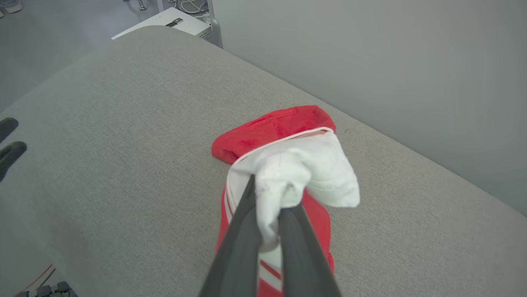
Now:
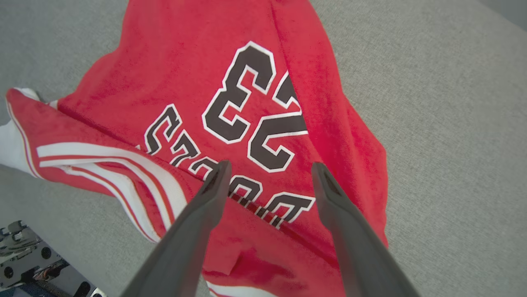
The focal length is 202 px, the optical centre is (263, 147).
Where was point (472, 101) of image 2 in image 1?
[399, 208]
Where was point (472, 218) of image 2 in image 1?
[411, 285]
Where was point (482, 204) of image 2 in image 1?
[416, 275]
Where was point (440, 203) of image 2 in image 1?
[389, 274]
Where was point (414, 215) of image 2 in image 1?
[374, 282]
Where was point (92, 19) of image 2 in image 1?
[175, 145]
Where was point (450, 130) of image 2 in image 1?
[388, 226]
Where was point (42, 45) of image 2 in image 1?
[136, 155]
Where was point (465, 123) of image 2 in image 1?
[397, 221]
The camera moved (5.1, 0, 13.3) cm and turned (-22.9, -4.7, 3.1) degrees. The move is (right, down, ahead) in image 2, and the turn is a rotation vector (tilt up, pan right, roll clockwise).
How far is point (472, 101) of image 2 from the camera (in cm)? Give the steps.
Same point in image 1: (399, 208)
Lens distortion: too large to triangulate
Depth ≈ 18.4 cm
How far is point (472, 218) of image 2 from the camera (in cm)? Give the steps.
Same point in image 1: (411, 285)
Lens distortion: too large to triangulate
Depth ≈ 17.2 cm
